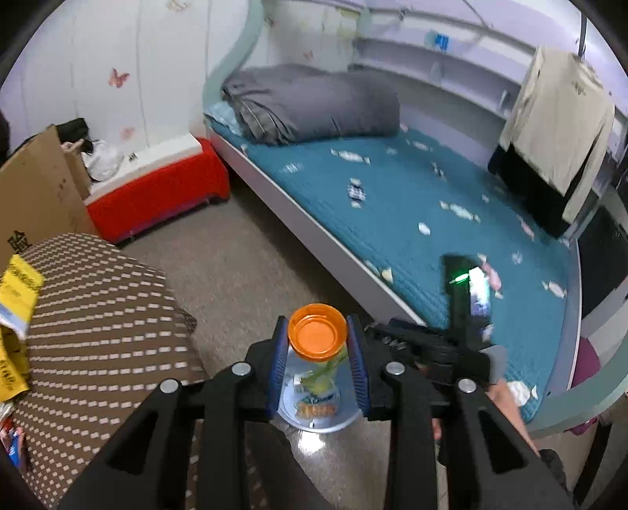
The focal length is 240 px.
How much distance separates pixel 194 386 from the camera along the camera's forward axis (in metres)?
0.070

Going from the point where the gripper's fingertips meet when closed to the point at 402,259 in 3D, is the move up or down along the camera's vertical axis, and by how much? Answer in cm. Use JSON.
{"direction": "up", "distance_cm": 4.1}

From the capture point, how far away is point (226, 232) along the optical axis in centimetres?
117.2

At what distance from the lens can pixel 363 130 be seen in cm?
108.3

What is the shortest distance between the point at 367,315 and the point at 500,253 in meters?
0.564

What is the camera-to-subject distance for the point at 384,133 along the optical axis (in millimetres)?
1164

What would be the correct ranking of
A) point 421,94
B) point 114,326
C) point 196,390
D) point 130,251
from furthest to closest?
point 421,94 > point 130,251 > point 114,326 > point 196,390

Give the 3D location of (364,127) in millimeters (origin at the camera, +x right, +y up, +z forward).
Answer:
(245, 677, 1066)

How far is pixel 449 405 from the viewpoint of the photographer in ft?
0.197

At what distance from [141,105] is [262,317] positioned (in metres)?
1.308

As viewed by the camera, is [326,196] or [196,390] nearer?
[196,390]

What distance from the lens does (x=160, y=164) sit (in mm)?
937

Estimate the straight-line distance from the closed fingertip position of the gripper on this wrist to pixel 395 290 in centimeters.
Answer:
44.5

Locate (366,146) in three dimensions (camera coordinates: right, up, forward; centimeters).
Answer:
(24.0, 55.0, 104.5)

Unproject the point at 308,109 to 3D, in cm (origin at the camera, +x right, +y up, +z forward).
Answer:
(-3.2, 64.4, 87.5)

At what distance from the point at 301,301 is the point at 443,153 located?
3.732 feet

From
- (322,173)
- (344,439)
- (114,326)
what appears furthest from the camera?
(322,173)

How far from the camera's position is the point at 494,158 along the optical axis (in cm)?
87.6

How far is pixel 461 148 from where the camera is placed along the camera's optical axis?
1.189 m

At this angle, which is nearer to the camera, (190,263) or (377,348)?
(377,348)

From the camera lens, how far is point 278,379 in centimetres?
8.3

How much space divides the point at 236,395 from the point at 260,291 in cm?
93.5

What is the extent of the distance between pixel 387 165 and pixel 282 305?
0.723 metres

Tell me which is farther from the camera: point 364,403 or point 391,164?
point 391,164

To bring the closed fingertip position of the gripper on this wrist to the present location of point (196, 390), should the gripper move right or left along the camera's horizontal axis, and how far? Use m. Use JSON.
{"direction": "left", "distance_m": 0.042}

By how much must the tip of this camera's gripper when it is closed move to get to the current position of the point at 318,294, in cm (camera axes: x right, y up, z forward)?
(1.0, -10.0, 85.8)
